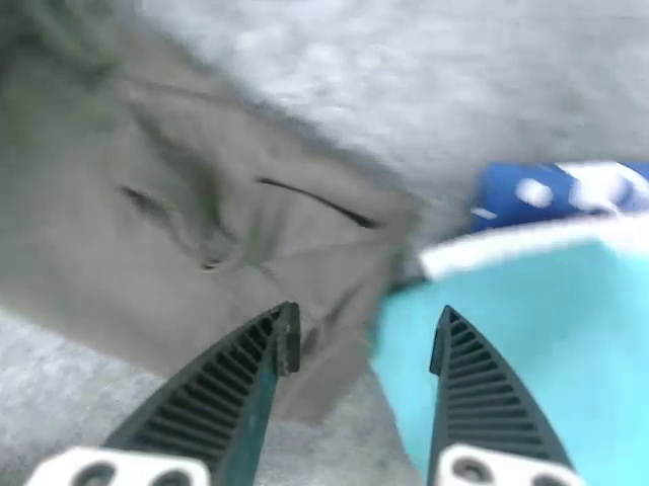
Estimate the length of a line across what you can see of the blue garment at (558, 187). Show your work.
Physical size ≈ 2.6 cm
Endpoints: (558, 164), (559, 218)
Apparent size = √((559 − 558)² + (218 − 164)²) = 54 px
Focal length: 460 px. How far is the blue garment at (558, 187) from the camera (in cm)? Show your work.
Distance from the camera = focal length × physical size ÷ apparent size = 460 × 2.6 ÷ 54 = 22.1 cm
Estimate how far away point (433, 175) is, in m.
0.22
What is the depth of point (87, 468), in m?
0.07
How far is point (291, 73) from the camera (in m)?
0.20
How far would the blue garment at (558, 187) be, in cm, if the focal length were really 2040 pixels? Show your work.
Distance from the camera = focal length × physical size ÷ apparent size = 2040 × 2.6 ÷ 54 = 98.2 cm
